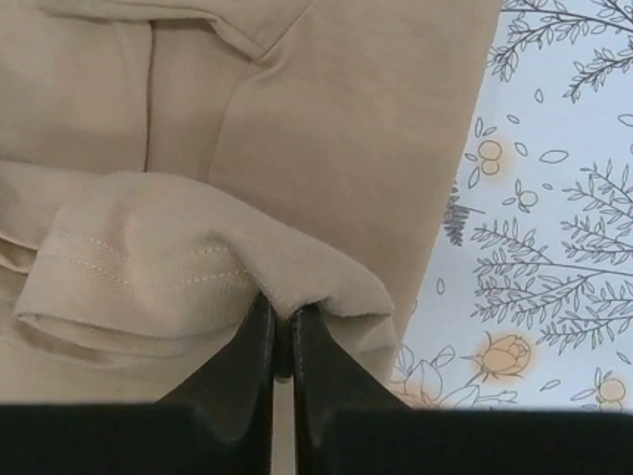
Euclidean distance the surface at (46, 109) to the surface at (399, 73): 14.7 centimeters
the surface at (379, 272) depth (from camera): 23.6 centimeters
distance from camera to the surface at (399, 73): 22.7 centimeters
